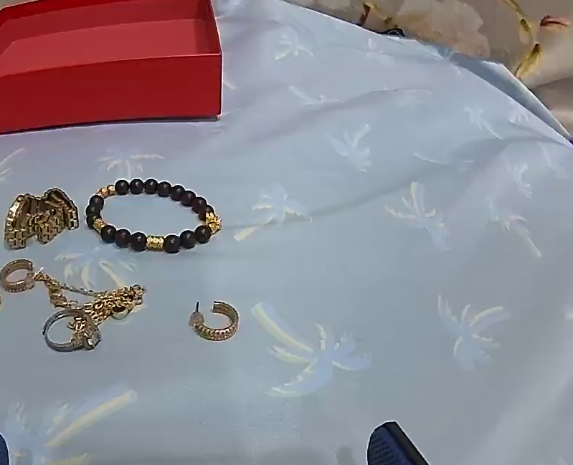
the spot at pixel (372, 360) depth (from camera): 0.17 metres.
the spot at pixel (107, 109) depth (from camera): 0.29 metres.
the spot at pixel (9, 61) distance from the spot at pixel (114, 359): 0.41 metres.
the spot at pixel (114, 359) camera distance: 0.15 metres.
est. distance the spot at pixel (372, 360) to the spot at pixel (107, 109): 0.25 metres.
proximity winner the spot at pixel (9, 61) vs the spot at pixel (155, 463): The spot at pixel (155, 463).
